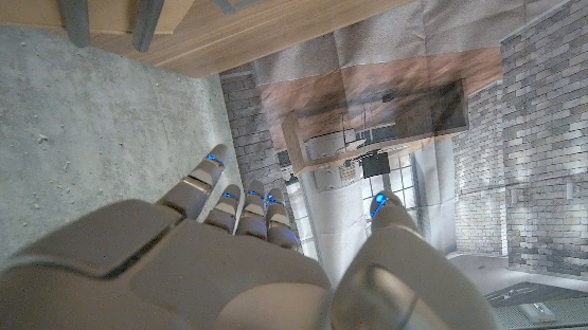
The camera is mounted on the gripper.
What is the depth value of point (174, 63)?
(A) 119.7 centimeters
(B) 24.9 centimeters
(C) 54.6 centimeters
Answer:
C
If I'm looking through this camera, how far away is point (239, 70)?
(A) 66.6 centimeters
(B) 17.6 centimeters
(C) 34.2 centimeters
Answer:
A
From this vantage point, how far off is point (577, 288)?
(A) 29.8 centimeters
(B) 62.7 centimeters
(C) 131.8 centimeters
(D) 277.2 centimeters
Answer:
B
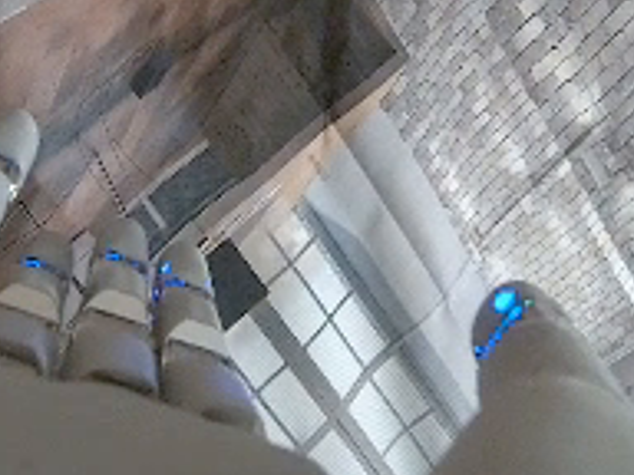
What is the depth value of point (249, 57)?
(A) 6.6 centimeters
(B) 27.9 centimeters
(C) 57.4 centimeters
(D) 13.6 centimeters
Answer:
C
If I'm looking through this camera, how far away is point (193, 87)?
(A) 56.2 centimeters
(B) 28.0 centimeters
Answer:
A
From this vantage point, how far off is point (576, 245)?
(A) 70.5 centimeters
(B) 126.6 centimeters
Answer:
A
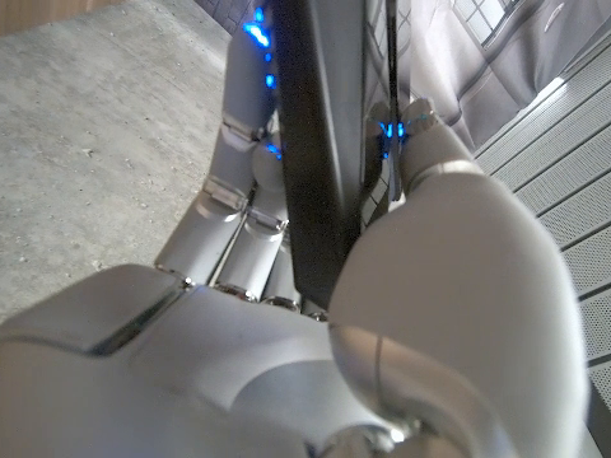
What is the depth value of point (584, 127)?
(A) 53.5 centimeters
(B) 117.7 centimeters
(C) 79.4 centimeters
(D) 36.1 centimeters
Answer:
B
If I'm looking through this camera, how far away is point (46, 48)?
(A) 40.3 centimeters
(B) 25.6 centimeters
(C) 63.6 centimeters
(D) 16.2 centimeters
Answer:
A
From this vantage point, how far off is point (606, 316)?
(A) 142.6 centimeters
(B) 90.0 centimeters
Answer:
B
